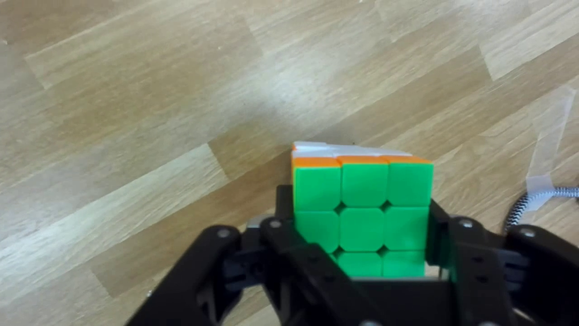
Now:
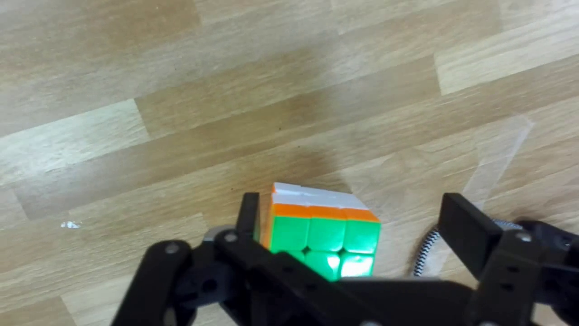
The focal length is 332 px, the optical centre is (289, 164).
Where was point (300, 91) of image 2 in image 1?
[366, 102]
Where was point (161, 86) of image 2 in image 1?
[233, 124]
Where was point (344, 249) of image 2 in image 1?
moved
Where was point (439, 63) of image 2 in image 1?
[485, 51]
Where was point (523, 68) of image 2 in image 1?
[555, 42]
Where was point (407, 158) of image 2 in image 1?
[474, 147]
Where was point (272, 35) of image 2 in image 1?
[332, 54]
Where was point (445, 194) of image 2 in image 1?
moved
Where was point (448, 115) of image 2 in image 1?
[501, 98]
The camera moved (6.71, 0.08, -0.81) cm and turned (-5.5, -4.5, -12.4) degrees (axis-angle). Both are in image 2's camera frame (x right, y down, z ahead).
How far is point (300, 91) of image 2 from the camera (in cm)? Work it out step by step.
In image 1: (366, 102)
Lens distortion: small
With the camera's turn undone = (366, 102) rotated by (5.5, 4.5, 12.4) degrees = (411, 89)
Disparity in x = 411 - 300 = 111 px
Pixels from centre = 411 - 289 = 122 px
Depth = (focal length * move right - pixels from centre * move ahead) / disparity = (332 * 6.71 - 122 * (-0.81)) / 111 = (2227.72 - (-98.82)) / 111 = 2326.54 / 111 = 21.0 cm
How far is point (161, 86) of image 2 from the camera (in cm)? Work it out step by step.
In image 1: (233, 124)
Lens distortion: small
With the camera's turn undone = (233, 124) rotated by (5.5, 4.5, 12.4) degrees = (272, 83)
Disparity in x = 272 - 161 = 111 px
Pixels from centre = 272 - 289 = -17 px
Depth = (focal length * move right - pixels from centre * move ahead) / disparity = (332 * 6.71 - (-17) * (-0.81)) / 111 = (2227.72 - 13.77) / 111 = 2213.95 / 111 = 19.9 cm
